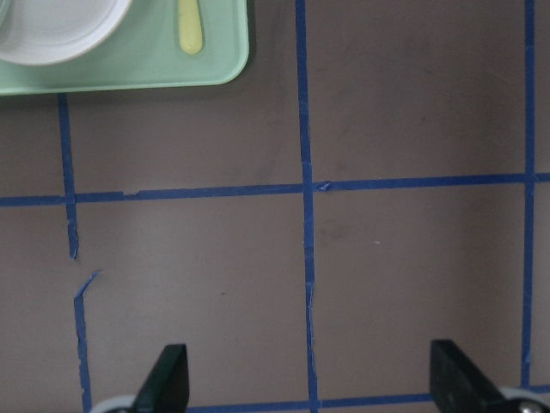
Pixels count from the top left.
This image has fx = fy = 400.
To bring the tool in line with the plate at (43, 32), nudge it left.
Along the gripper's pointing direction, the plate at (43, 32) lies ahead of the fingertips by 0.25m.
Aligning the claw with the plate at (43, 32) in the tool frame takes 0.24m to the left and 0.21m up.
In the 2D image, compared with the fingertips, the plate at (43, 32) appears higher.
